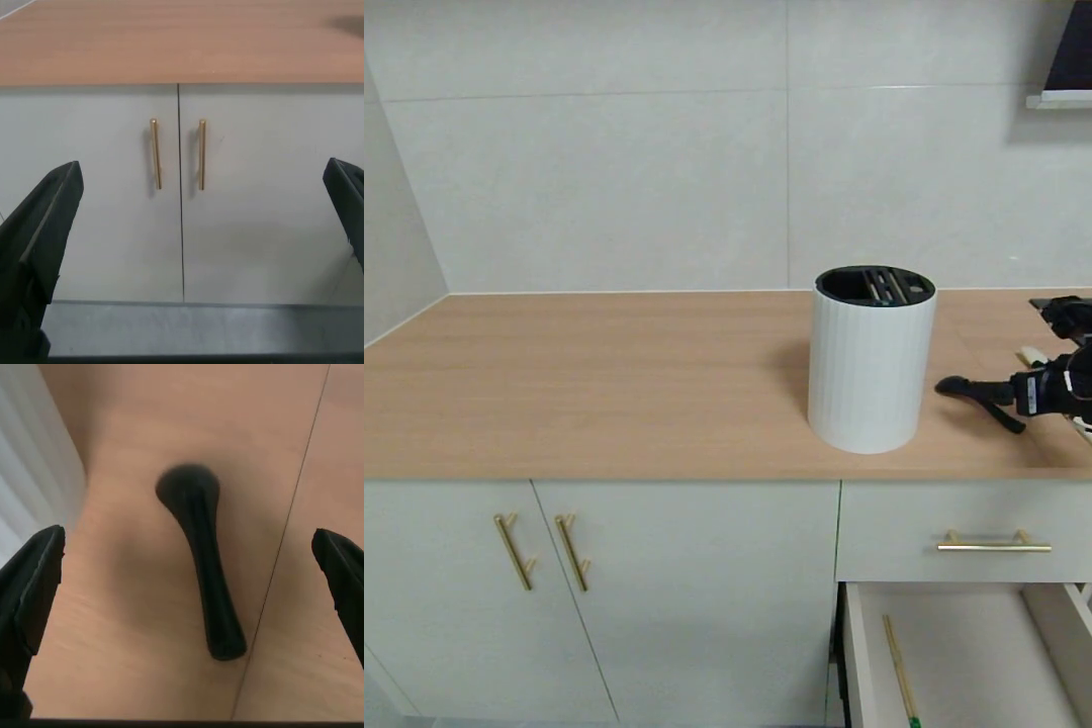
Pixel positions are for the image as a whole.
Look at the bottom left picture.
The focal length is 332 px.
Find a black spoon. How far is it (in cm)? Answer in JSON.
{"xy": [203, 576], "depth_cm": 19.9}
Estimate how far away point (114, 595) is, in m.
0.204
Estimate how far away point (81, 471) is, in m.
0.236
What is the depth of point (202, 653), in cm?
18.5
